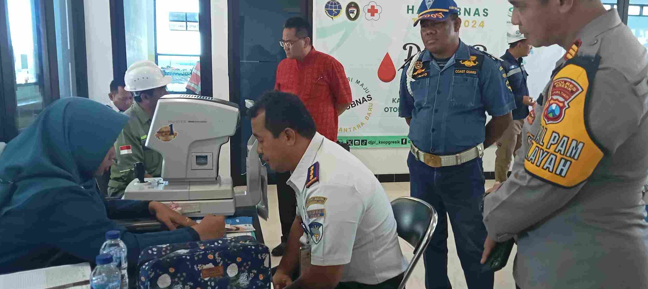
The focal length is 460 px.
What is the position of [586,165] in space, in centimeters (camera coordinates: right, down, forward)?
(49, 4, 83)

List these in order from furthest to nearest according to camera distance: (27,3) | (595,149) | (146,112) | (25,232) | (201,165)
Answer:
(27,3) → (146,112) → (201,165) → (25,232) → (595,149)

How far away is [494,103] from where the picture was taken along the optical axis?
2001 millimetres

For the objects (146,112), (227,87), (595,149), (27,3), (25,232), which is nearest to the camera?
(595,149)

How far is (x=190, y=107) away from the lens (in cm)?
168

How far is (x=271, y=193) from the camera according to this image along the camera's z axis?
4477 mm

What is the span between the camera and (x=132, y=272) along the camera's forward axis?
1.29 metres

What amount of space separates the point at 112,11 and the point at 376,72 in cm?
252

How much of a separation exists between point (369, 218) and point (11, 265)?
99 centimetres

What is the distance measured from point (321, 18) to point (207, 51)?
1150 millimetres

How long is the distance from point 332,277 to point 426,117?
1024 millimetres

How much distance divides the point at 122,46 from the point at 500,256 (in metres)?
4.09

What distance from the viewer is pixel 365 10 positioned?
180 inches

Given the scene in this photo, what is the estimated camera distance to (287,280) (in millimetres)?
1514

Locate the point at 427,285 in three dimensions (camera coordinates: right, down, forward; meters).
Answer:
(0.50, 0.68, 2.18)

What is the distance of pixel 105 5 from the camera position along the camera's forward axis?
4.07 meters

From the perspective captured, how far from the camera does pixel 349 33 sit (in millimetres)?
4594

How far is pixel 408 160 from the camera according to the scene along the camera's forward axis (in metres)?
2.27

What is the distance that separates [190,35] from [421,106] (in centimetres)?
305

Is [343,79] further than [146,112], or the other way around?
[343,79]

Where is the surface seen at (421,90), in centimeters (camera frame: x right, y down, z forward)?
(45, -25, 212)

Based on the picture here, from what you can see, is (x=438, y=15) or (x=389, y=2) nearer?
(x=438, y=15)

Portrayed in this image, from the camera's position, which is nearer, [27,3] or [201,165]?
[201,165]
